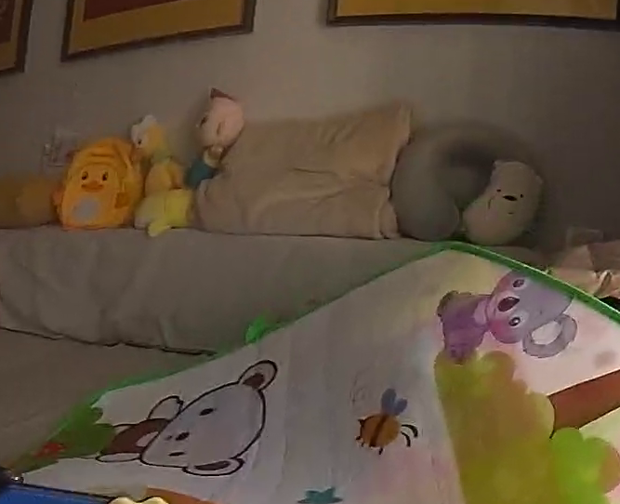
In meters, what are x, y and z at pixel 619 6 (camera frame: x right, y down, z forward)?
(0.629, -0.566, 1.346)

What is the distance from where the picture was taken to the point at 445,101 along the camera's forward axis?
1.526 m

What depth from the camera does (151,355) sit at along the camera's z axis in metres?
1.517

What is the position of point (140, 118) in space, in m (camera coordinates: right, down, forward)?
(-0.478, -0.382, 1.885)

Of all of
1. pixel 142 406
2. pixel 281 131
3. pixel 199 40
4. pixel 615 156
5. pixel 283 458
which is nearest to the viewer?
pixel 283 458

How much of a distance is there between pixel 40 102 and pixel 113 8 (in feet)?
1.245

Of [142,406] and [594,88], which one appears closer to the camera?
[142,406]

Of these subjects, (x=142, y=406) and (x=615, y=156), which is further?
(x=615, y=156)

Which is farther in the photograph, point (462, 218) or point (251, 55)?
point (251, 55)

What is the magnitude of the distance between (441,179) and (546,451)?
0.914 metres

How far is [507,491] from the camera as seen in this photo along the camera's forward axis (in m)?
0.563

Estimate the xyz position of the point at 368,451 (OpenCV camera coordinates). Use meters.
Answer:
(0.058, 0.204, 0.692)

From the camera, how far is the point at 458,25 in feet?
4.954

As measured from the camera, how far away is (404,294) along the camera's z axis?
820mm

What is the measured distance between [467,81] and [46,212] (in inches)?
46.12

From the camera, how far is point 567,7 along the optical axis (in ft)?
4.586

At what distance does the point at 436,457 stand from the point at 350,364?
192 mm

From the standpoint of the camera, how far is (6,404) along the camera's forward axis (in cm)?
120.4

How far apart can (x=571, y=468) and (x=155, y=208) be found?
1.297 m

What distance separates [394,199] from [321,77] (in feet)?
1.352

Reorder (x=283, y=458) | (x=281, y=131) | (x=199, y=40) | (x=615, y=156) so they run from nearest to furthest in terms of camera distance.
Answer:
(x=283, y=458), (x=615, y=156), (x=281, y=131), (x=199, y=40)

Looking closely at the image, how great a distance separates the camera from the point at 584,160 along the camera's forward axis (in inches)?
54.80

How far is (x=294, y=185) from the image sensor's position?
1514mm
